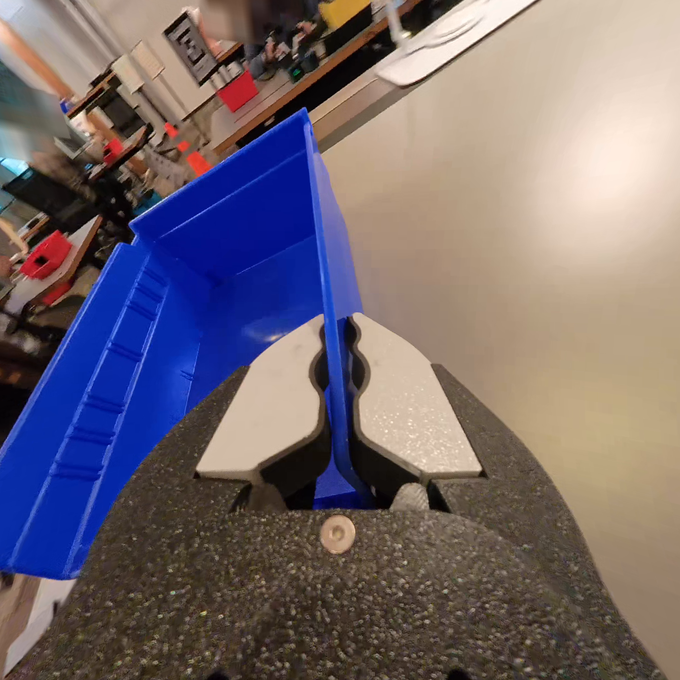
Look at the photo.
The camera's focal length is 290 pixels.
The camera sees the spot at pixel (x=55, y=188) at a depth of 275.0 cm.
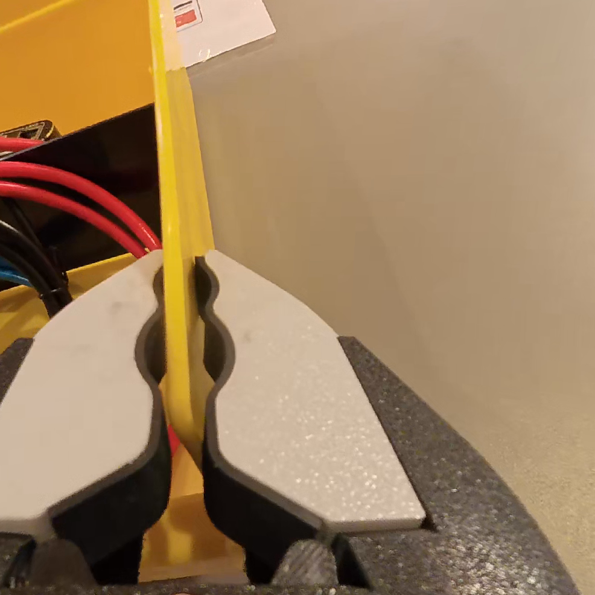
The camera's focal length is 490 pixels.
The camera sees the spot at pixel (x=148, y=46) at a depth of 28.5 cm.
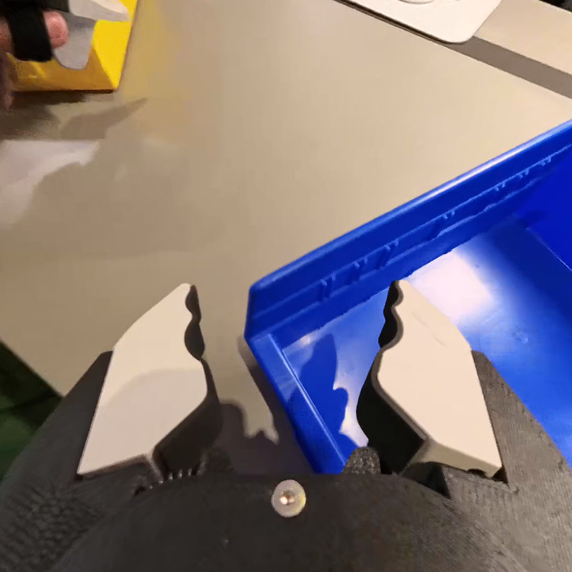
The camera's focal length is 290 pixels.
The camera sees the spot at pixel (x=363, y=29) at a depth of 39.8 cm.
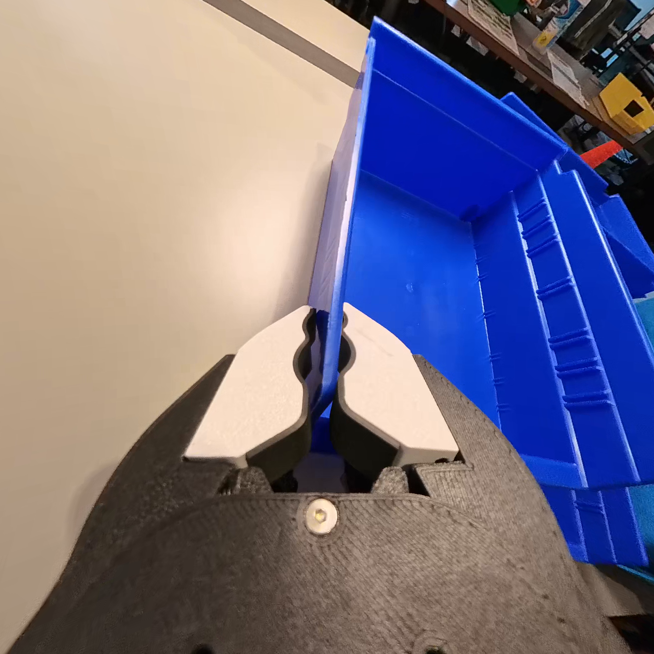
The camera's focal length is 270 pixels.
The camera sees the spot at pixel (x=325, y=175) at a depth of 27.4 cm.
